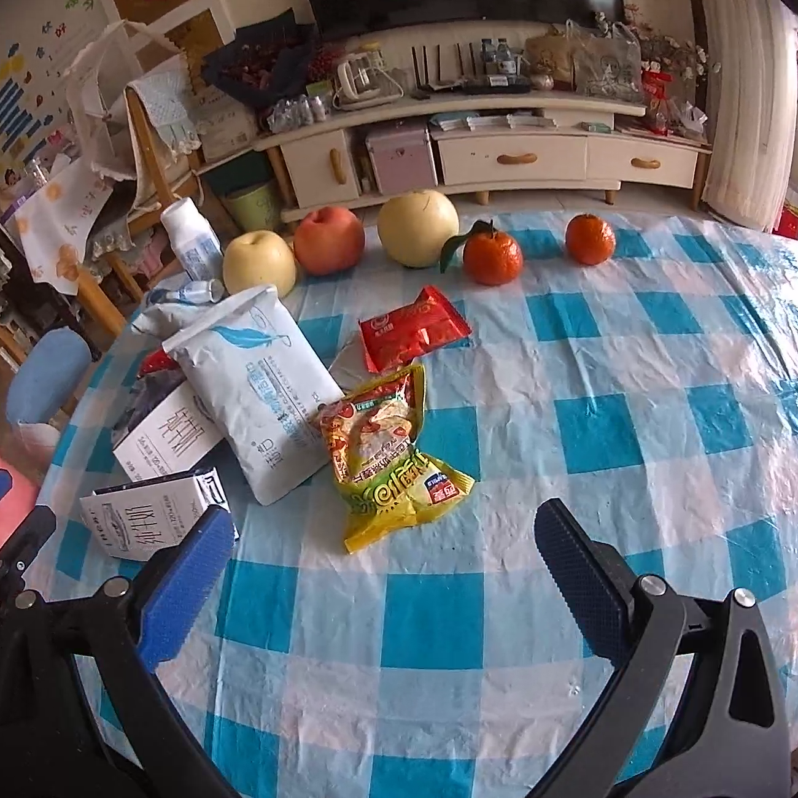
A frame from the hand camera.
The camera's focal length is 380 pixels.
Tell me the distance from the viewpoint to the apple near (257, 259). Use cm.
Depth: 33.7 centimeters.
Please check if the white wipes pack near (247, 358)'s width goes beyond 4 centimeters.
Yes
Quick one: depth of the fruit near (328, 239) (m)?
Its depth is about 0.349 meters.
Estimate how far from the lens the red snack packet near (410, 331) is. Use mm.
I'd say 274 millimeters.
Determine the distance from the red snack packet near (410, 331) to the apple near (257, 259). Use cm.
Around 18.0 centimeters, point to point.
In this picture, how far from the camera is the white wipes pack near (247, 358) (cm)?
That's 24.3 centimeters.
